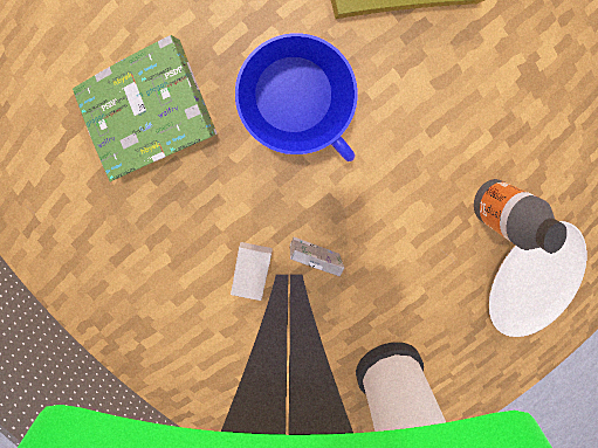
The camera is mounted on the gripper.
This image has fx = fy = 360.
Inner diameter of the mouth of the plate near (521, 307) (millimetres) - 171mm
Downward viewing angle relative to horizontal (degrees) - 70 deg
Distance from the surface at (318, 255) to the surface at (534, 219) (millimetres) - 214mm
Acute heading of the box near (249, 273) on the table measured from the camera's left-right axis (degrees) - 77 deg
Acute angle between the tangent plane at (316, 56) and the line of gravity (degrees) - 7 deg
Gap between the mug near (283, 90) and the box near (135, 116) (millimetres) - 41mm
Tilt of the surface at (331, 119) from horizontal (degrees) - 83 deg
